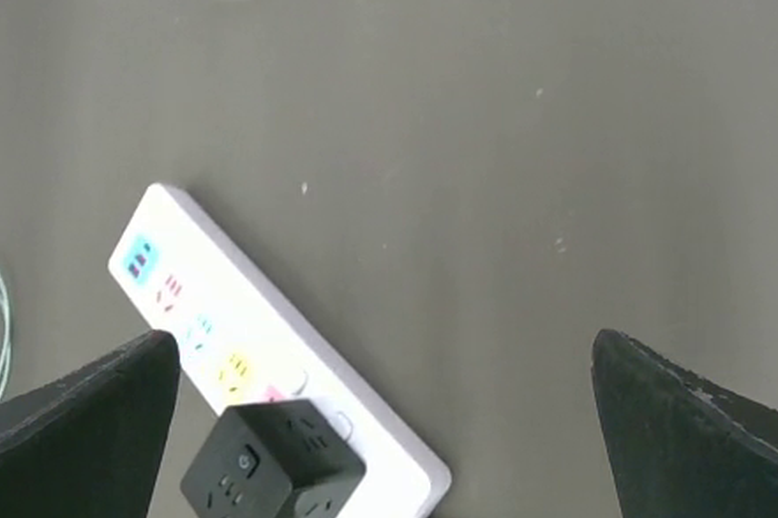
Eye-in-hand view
Quick one, camera's view: which side of the white power strip seen at (247, 344) is farther from the gripper, right or left? -> Left.
Is 'go left' good advice for getting the gripper to the plug seen at (270, 480), judging by the camera view? -> Yes.
Reading the photo as a north-up map, which of the plug seen at (270, 480) or the white power strip seen at (247, 344) would you reach first when walking in from its southern edge? -> The plug.
Splitting the photo into two halves along a vertical line through the gripper, is the white power strip seen at (247, 344) found in the left or right part? -> Left.
Would pushing the plug seen at (270, 480) toward the gripper mean moving it rightward in the camera's view? -> Yes.
